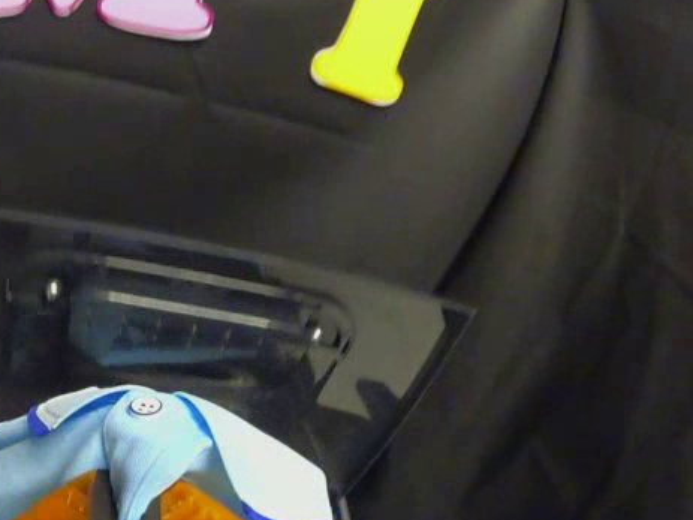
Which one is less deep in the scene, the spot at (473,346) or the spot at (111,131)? The spot at (111,131)
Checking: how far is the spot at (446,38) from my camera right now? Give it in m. About 0.709 m
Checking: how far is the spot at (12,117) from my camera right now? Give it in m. About 0.508 m
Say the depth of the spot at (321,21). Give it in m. About 0.623 m
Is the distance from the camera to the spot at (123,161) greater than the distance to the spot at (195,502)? Yes
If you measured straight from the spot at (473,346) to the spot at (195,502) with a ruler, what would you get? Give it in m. About 0.828 m
